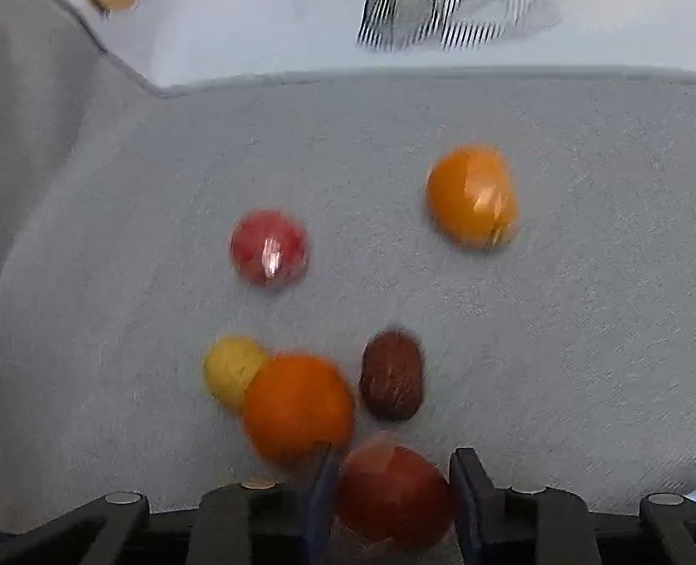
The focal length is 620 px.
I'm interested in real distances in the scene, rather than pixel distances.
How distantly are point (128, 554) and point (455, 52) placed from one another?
31.5cm

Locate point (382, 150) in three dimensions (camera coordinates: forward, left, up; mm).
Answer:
(293, -16, 63)

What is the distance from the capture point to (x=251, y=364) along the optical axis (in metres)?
0.207

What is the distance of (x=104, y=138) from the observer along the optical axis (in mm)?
361

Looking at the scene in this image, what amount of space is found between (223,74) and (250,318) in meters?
0.202

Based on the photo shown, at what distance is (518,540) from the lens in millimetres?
91

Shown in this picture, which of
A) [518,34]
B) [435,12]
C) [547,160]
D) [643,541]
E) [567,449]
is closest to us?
[643,541]

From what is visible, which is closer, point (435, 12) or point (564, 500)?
point (564, 500)

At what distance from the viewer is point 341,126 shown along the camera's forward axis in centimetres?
31.3

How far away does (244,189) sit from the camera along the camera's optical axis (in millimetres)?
300

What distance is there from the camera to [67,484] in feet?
0.710

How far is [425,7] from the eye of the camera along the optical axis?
14.04 inches

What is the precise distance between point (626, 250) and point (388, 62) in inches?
7.32

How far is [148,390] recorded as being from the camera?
23.7cm

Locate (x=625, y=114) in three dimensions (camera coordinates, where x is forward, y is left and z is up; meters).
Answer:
(0.267, -0.130, 0.081)

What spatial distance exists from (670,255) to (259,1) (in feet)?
1.096

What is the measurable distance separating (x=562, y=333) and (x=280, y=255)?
0.109 metres

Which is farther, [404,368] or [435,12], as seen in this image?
[435,12]

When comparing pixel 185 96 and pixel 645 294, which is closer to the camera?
pixel 645 294

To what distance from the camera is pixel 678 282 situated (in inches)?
8.04

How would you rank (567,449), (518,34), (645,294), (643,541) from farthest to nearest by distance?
(518,34)
(645,294)
(567,449)
(643,541)

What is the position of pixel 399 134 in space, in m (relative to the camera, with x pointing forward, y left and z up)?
(0.297, -0.024, 0.072)

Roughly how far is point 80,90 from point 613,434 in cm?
34.7
